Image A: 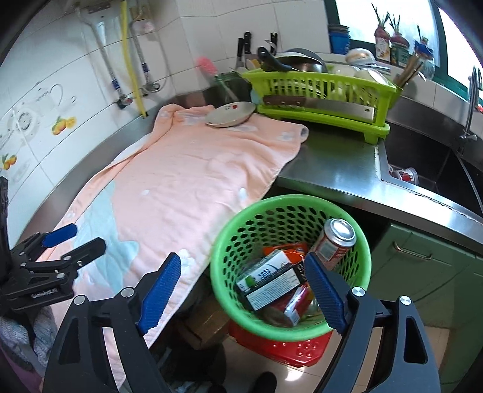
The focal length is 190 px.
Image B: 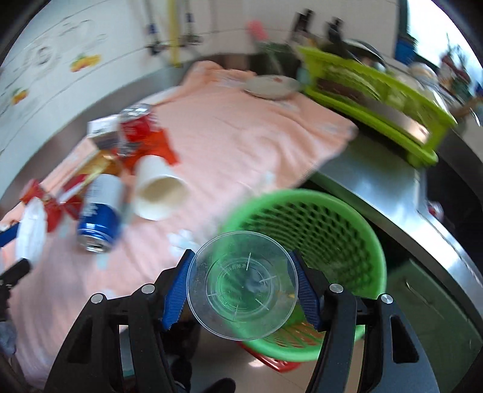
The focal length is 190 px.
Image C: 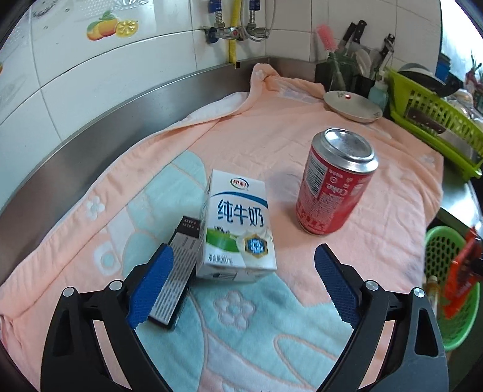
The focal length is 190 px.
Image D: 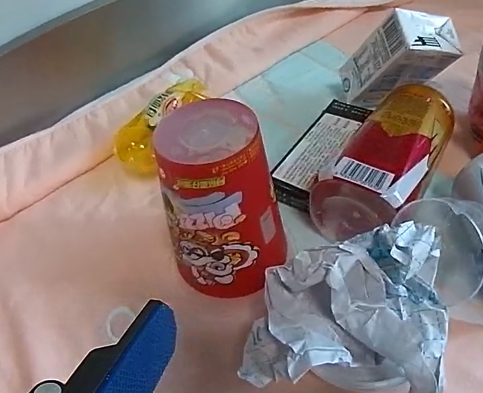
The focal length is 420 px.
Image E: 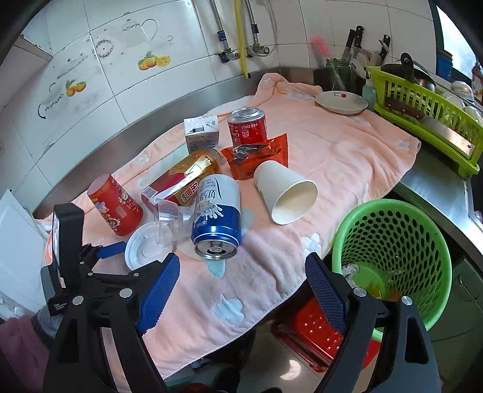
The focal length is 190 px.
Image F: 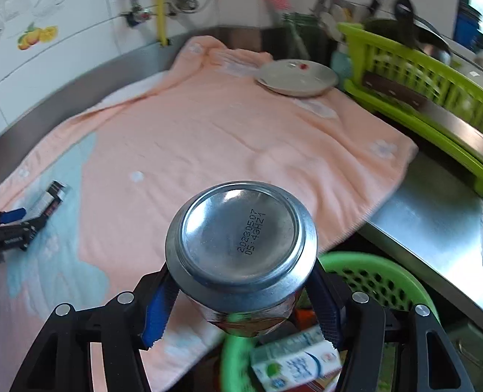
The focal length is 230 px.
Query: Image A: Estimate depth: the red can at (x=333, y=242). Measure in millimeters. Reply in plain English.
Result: 264 mm.
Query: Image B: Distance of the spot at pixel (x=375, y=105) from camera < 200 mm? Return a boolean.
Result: false
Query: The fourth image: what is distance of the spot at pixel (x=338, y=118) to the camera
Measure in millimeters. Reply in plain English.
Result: 360 mm from the camera.
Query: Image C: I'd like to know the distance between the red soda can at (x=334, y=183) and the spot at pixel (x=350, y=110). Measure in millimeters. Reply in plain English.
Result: Looks like 429 mm.
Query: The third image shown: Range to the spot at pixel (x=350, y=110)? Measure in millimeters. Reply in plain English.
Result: Depth: 428 mm.
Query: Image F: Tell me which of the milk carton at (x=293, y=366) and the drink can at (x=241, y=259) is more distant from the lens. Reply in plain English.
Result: The milk carton lies farther out.
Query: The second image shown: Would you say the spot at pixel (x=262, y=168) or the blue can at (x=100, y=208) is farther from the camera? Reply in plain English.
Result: The more distant is the spot at pixel (x=262, y=168).
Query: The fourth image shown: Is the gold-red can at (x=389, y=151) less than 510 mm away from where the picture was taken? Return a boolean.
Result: true
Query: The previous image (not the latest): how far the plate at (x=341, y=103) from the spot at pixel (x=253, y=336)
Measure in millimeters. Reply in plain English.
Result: ~960 mm
